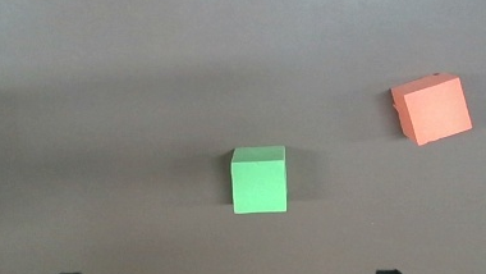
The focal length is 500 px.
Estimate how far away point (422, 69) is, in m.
0.58
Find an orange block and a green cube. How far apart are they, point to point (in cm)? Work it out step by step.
Orange block: at (430, 103), depth ≈ 52.7 cm
Green cube: at (258, 167), depth ≈ 54.4 cm
Difference in the image plane ≈ 19.6 cm
Depth difference = 54.4 - 52.7 = 1.7 cm
Straight-line distance = √(difference in the image plane² + depth difference²) = √(19.6² + 1.7²) = 19.7 cm
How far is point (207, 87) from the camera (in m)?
0.59
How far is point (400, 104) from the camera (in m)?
0.55
